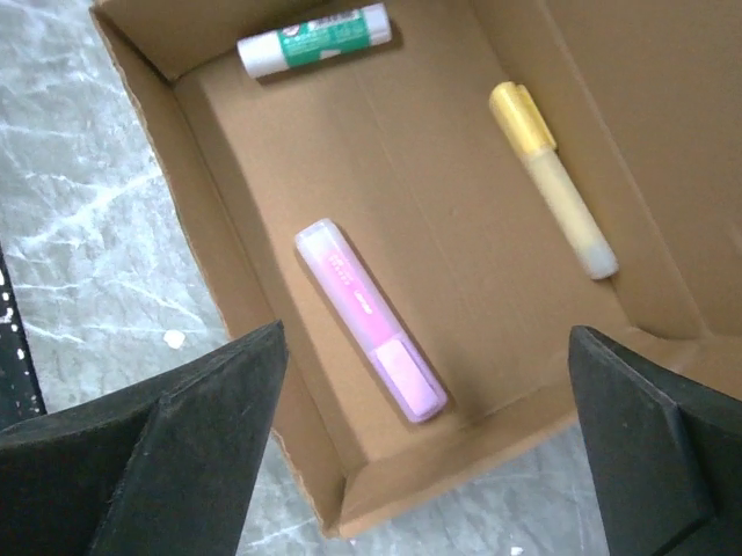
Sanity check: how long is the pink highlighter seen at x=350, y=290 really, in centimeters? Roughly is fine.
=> 12 centimeters end to end.
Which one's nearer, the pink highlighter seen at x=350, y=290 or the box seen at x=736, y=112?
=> Pretty sure it's the box.
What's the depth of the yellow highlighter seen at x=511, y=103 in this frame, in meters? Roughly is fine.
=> That's 0.28 meters.
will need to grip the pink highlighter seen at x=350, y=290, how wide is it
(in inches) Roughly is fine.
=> I'd put it at 1 inch.
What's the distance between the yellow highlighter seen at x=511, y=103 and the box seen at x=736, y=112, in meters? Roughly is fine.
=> About 0.14 meters.
